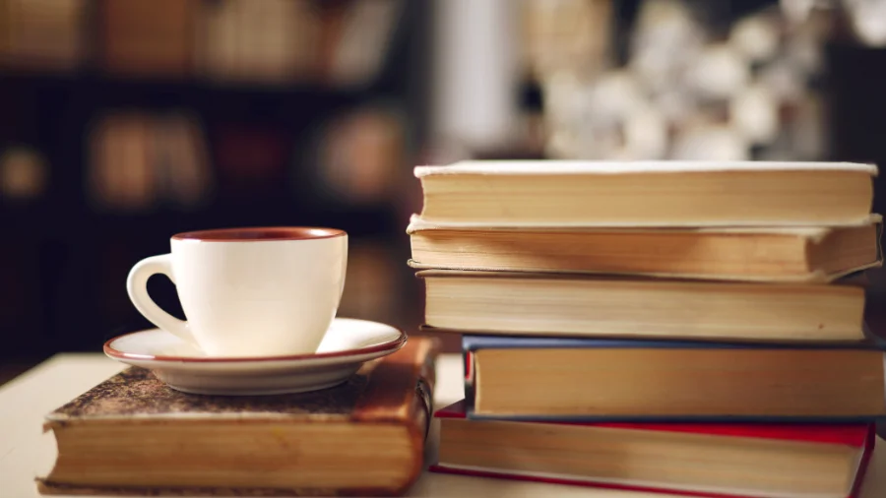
> Estimate how far from the lens the white saucer at [258, 368] is.
About 606 mm.
> how long the hardcover book at [655, 250] is?
About 217 mm.
> what is distance between the hardcover book at [655, 250] and the cup and saucer set at [252, 313]
About 196 mm.
> What's the biggest dimension of the cup and saucer set at [252, 313]?
About 144 mm.
